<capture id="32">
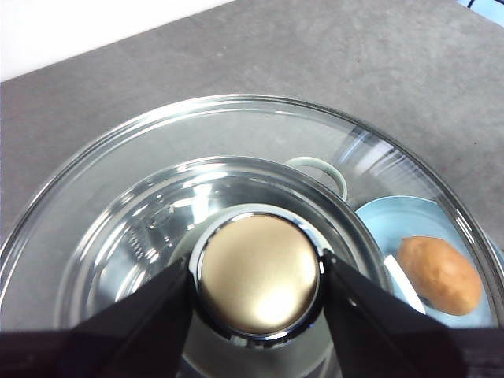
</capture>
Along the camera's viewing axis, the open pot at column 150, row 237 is 17.5 centimeters out.
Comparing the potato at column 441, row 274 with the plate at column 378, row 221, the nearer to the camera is the potato.
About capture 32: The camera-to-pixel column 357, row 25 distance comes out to 72.7 centimeters.
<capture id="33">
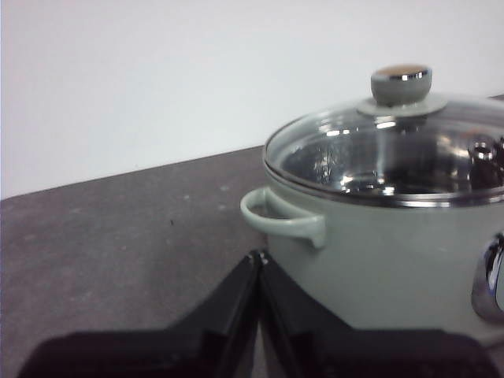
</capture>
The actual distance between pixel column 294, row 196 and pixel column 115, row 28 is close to 60.0 centimeters.
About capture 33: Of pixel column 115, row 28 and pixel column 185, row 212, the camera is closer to pixel column 185, row 212.
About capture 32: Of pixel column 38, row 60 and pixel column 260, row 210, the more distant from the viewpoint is pixel column 38, row 60.
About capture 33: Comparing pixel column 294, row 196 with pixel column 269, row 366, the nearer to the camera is pixel column 269, row 366.
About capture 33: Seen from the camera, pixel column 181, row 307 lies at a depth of 35.9 centimeters.
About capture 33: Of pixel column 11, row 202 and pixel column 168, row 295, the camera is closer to pixel column 168, row 295.
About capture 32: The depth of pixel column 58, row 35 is 58.5 centimeters.
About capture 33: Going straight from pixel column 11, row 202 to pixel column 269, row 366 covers 77.4 centimeters.
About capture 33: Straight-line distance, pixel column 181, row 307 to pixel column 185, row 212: 22.0 centimeters.
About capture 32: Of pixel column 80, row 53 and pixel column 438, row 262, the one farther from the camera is pixel column 80, row 53.
